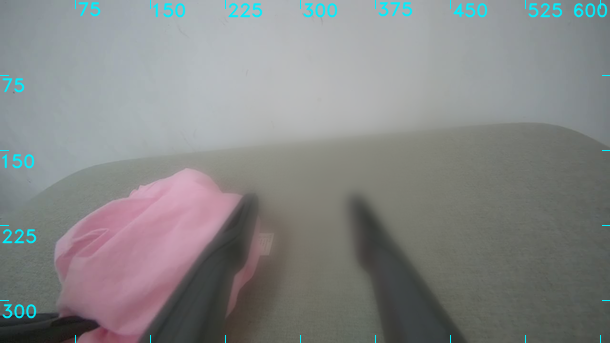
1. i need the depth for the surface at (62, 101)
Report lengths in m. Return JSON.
{"estimate_m": 0.645}
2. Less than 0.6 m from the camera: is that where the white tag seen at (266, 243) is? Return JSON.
{"estimate": true}
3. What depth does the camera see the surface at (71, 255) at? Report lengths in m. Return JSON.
{"estimate_m": 0.173}
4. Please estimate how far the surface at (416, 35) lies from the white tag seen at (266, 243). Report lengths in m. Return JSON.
{"estimate_m": 0.453}
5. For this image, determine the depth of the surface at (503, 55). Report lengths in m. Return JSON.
{"estimate_m": 0.424}
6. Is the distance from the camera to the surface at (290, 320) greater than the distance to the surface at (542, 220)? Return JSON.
{"estimate": false}
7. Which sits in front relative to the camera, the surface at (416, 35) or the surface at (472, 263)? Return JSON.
{"estimate": "surface at (472, 263)"}
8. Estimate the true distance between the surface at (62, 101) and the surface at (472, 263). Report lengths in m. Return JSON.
{"estimate_m": 0.986}
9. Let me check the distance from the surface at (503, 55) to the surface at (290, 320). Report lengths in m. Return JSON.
{"estimate_m": 0.563}
